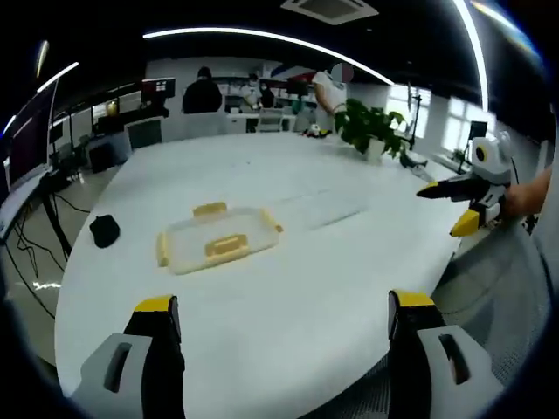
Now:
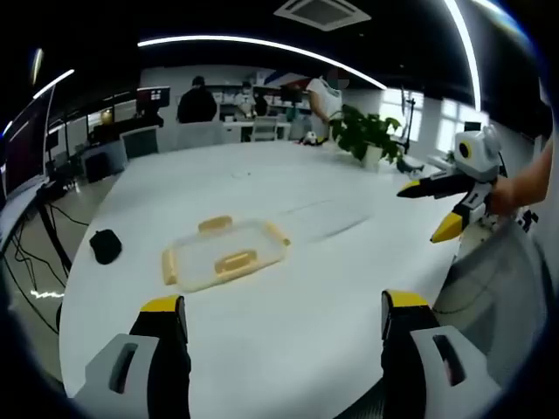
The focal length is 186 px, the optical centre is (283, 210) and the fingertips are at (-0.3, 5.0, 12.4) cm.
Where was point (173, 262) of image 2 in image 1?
[166, 245]
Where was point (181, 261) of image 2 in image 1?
[174, 244]
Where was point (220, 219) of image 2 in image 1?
[214, 205]
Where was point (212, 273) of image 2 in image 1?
[203, 256]
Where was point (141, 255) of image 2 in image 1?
[137, 239]
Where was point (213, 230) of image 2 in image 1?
[207, 216]
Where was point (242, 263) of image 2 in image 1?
[232, 247]
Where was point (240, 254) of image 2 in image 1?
[230, 238]
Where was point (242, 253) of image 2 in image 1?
[232, 237]
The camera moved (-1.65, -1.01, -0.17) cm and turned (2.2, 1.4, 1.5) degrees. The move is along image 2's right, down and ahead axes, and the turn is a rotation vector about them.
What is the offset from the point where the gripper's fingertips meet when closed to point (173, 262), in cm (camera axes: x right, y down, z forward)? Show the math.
Match in image 1: (166, 245)
Lens distortion: too large to triangulate
Estimated depth: about 23.2 cm
Right of the camera: about -16.3 cm
Down from the camera: about 7.7 cm
Offset = (right, down, depth) - fingertips = (-16.3, 7.7, 23.2) - (-0.3, 5.0, 12.4) = (-16.0, 2.7, 10.8) cm
Between the fingers? no
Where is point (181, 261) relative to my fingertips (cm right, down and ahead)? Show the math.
Match in image 1: (174, 244)
Lens distortion: too large to triangulate
Estimated depth: about 24.4 cm
Right of the camera: about -15.6 cm
Down from the camera: about 7.8 cm
Offset = (right, down, depth) - fingertips = (-15.6, 7.8, 24.4) - (-0.3, 5.0, 12.4) = (-15.3, 2.8, 12.0) cm
Between the fingers? no
